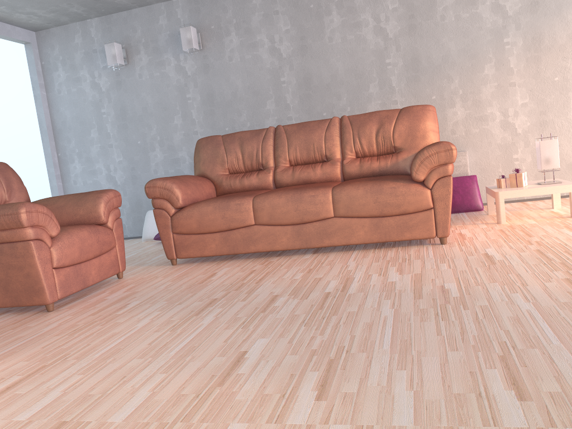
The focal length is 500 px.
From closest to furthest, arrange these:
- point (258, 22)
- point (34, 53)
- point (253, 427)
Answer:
point (253, 427), point (258, 22), point (34, 53)

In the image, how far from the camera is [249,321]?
2133mm

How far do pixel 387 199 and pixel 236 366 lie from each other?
182 centimetres

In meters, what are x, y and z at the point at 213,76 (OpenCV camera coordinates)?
(-0.76, -1.44, 5.19)

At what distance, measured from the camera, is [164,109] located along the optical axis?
5.38 metres

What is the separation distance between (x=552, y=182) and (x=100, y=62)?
4645 millimetres

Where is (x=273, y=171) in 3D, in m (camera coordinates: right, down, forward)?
(-0.10, -0.35, 4.05)

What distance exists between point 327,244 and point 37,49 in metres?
4.40

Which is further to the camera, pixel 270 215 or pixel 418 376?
pixel 270 215

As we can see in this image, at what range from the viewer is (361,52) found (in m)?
4.79

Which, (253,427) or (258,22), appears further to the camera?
(258,22)

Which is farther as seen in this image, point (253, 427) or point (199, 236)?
point (199, 236)

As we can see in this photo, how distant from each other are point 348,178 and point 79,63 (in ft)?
11.7

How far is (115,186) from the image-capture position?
5651mm

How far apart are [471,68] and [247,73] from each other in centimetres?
217

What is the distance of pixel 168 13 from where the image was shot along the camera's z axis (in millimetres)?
5216

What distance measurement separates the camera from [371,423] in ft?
4.00

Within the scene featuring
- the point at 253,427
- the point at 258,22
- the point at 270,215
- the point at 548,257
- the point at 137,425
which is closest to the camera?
the point at 253,427

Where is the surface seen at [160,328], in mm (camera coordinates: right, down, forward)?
(-557, 505, 2201)

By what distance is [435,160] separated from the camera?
309 centimetres

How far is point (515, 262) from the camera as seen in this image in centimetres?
253

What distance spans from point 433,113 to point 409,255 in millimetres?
1393

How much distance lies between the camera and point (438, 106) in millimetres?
4685
